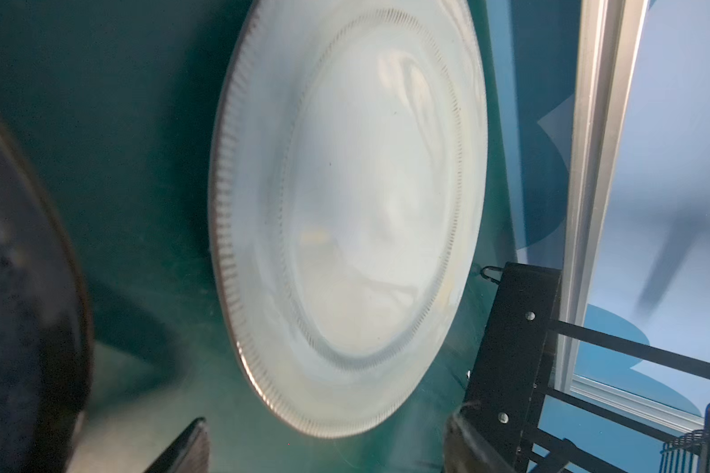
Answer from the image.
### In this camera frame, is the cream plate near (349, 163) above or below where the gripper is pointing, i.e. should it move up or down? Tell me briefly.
Go up.

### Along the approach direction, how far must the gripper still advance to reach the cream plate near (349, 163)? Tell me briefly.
About 8.0 cm along the axis.

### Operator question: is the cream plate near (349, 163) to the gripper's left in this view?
no

